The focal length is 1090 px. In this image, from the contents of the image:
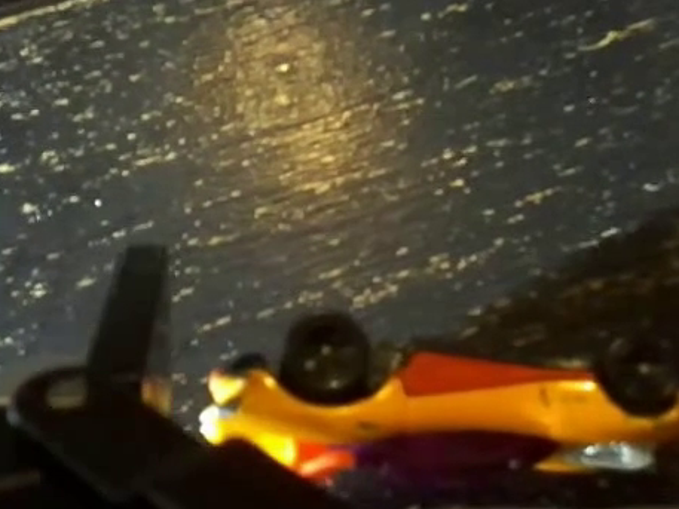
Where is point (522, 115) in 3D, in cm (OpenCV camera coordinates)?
(3.3, -2.6, 20.0)

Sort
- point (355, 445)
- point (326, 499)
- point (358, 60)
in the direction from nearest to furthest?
point (326, 499) < point (355, 445) < point (358, 60)

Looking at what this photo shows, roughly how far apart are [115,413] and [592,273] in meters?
0.104

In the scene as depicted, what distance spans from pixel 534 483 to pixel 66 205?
0.090 m

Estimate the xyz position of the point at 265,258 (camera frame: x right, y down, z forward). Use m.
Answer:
(-0.013, 0.001, 0.188)

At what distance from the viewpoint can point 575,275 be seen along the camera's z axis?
0.629 ft

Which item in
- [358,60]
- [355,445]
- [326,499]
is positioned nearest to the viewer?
[326,499]

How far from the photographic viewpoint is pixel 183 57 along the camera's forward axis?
0.650 feet

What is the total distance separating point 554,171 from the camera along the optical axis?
0.647 ft

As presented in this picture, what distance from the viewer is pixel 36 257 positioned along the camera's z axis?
185 millimetres

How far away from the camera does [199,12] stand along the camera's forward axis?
0.201 m

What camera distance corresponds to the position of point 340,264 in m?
0.189

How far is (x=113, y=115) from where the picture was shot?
194 mm

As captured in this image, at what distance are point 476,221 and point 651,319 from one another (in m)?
0.033

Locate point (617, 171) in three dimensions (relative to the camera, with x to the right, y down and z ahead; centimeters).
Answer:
(4.9, -1.5, 19.8)

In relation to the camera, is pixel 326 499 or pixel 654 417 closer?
pixel 326 499

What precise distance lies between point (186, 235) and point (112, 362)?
6.6 centimetres

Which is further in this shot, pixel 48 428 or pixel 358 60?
pixel 358 60

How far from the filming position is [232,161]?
0.193 metres

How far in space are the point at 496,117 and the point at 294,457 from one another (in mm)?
78

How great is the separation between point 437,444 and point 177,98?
8.0 centimetres

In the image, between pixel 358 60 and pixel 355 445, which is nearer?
pixel 355 445

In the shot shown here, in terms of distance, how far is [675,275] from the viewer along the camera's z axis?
0.193 metres
